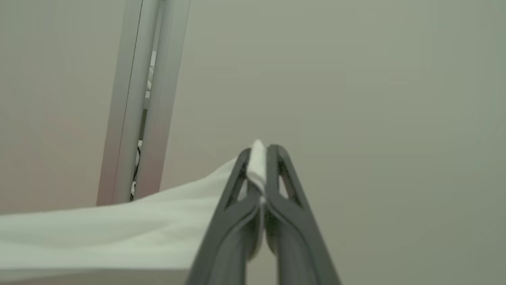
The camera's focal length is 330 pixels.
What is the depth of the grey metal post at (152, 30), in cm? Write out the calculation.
True span ~ 7.6 cm
Opposite edges: (122, 25), (184, 36)
Span in pixels = sqrt((184 - 122)**2 + (36 - 25)**2) = 63 px
Depth = focal length * true span / span in pixels = 330 * 7.6 / 63 = 39.8 cm
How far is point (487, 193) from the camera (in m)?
0.373
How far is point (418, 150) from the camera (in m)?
0.370
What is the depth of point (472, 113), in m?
0.371
